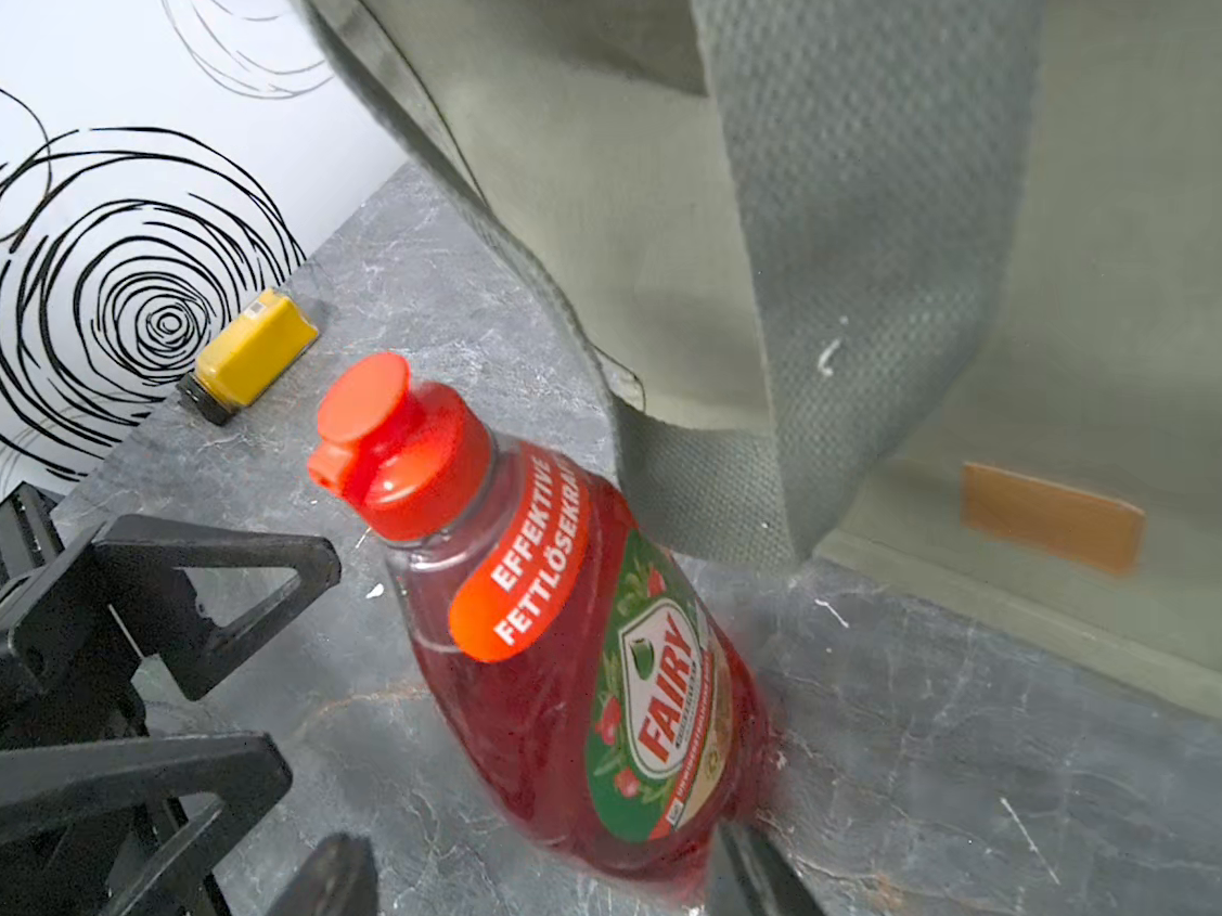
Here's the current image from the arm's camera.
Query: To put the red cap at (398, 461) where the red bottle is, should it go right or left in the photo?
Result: right
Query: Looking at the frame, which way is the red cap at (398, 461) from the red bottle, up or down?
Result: up
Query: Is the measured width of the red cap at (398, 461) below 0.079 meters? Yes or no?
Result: Yes
